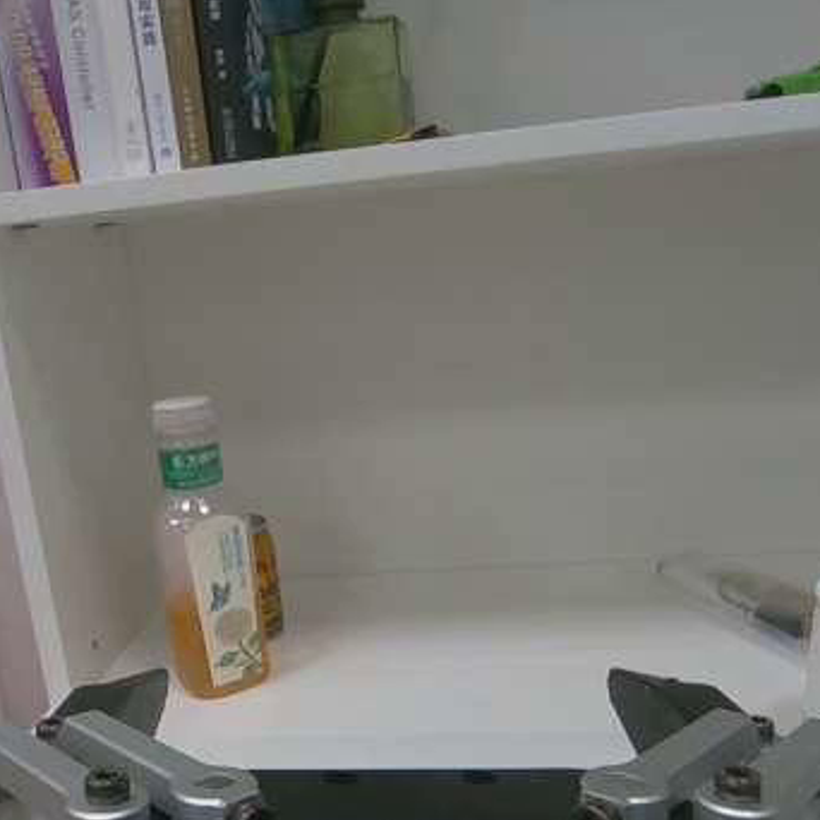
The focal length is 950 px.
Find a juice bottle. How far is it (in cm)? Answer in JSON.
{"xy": [219, 648], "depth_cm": 63.7}
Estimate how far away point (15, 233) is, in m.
0.616
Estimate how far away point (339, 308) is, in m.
0.792
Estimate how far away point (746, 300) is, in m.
0.743
